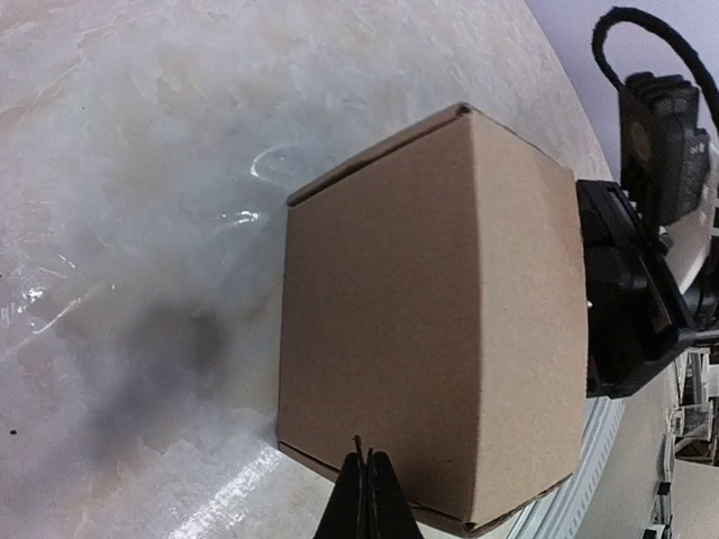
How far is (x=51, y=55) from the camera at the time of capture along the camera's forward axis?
0.376 feet

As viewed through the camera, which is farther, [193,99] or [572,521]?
[572,521]

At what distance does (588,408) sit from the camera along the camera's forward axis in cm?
33.8

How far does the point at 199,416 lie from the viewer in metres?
0.138

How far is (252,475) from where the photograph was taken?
0.146m

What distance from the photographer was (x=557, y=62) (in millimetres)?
461

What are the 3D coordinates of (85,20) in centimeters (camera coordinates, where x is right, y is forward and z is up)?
(-12.5, 12.4, 11.3)

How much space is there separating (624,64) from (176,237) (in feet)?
2.085

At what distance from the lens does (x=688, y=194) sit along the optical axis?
0.352 ft

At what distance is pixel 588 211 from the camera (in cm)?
16.6

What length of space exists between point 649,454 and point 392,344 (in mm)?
688

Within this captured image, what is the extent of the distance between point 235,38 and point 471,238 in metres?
0.161

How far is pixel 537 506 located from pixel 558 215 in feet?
0.910

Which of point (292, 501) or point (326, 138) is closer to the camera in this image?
point (292, 501)

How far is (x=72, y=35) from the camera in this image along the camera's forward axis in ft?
0.395

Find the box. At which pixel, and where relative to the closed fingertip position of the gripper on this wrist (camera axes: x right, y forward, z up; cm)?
[438, 314], offset (1.9, 0.6, 3.9)

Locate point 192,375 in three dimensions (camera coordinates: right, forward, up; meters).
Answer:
(-0.065, 0.140, -0.040)

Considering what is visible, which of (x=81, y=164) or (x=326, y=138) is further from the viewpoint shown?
(x=326, y=138)
